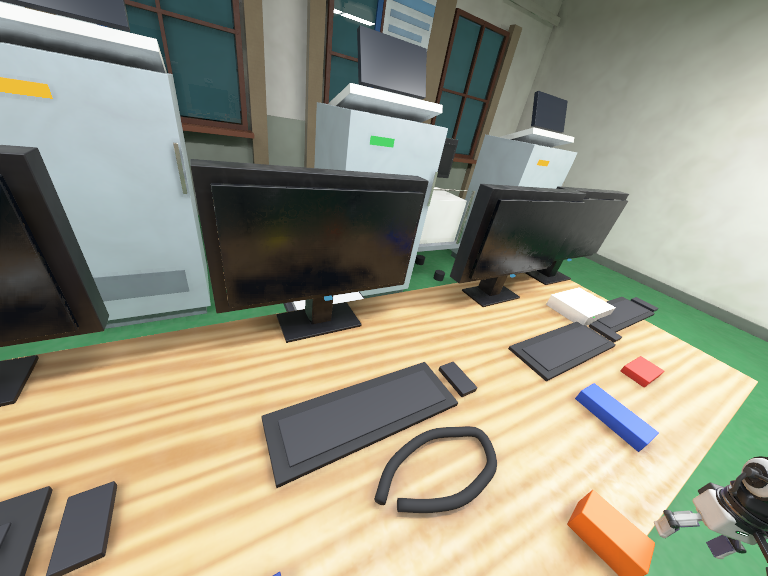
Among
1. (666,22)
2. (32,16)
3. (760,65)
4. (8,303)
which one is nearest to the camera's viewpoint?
(8,303)

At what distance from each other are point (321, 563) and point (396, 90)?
216.3 centimetres

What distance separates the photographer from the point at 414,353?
937 millimetres

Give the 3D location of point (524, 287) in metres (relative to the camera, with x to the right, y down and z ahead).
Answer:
(0.738, -0.003, 1.494)

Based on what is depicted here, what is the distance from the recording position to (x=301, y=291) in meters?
0.81

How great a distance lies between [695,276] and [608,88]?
279.5 cm

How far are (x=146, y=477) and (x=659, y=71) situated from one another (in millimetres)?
5784

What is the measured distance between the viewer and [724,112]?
3153mm

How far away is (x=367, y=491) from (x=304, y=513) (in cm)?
12.4

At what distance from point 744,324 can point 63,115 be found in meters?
5.88

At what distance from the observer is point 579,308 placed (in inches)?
49.96

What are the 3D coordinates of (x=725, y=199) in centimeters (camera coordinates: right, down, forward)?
(387.8, -100.5, 322.9)

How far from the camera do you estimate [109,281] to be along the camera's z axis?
5.233ft

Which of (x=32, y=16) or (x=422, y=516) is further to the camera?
(x=32, y=16)

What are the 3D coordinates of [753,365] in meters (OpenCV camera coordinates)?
(3.422, 0.718, 2.633)

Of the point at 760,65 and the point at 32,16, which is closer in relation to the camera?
the point at 32,16

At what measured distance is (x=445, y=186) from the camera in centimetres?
499.2

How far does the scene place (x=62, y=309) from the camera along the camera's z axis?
0.56 m

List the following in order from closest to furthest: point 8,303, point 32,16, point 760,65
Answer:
point 8,303, point 32,16, point 760,65

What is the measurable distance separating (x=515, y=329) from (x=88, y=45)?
2190 mm

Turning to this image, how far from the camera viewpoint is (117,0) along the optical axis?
4.039ft

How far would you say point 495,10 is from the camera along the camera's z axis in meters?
3.93

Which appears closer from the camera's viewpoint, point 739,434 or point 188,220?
point 188,220
